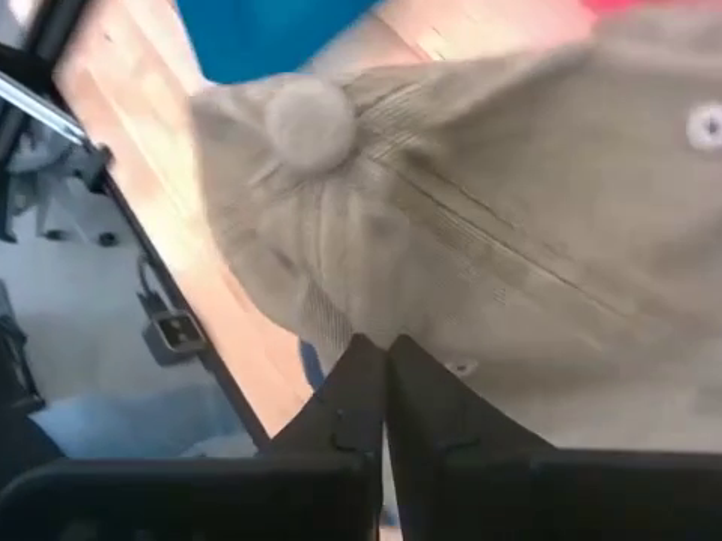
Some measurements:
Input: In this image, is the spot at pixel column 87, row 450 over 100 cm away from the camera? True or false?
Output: false
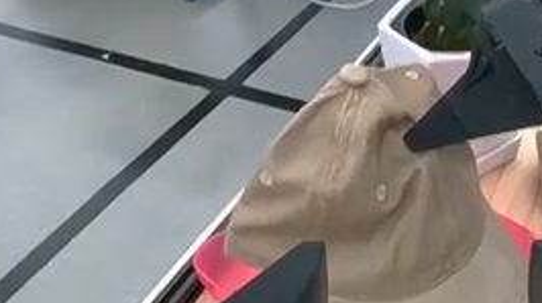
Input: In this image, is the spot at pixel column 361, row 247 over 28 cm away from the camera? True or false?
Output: true
